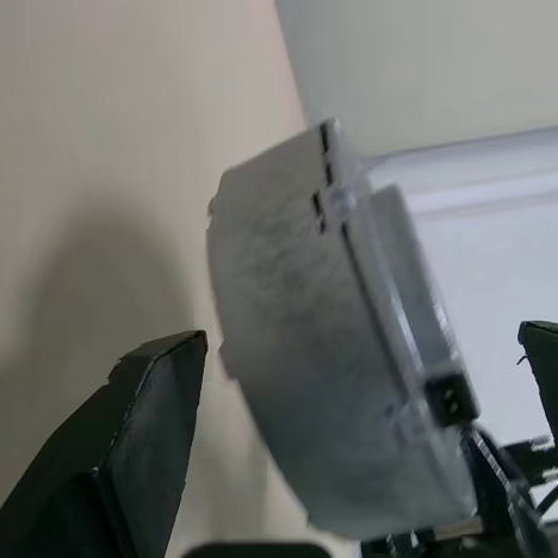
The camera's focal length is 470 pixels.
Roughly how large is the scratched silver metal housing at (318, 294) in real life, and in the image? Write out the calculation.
Real size ≈ 8.7 cm
Endpoints: (266, 151), (404, 531)
Apparent size = √((404 - 266)² + (531 - 151)²) = 404 px
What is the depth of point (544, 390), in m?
0.095
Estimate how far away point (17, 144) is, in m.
0.113
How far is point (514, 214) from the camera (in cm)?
95.4
